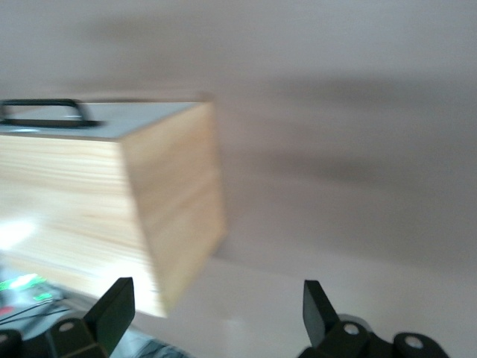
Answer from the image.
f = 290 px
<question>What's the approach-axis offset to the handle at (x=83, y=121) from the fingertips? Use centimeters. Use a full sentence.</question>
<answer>Ignoring sideways offset, the handle at (x=83, y=121) is ahead of the fingertips along the gripper's axis by 18.9 centimeters.</answer>
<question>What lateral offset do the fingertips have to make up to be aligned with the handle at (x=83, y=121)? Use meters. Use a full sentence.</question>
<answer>The lateral move that lines the hand up with the handle at (x=83, y=121) is 0.172 meters left.</answer>
